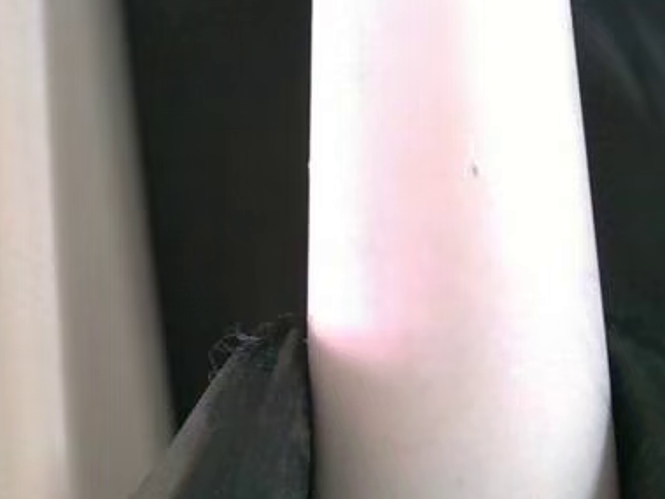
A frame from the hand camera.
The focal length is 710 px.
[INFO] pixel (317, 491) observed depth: 7 cm
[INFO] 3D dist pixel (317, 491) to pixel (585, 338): 3 cm
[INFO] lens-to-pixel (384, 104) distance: 8 cm
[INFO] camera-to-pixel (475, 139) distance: 8 cm
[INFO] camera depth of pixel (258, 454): 7 cm
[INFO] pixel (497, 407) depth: 7 cm
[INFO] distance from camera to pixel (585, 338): 7 cm
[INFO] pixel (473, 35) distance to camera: 8 cm
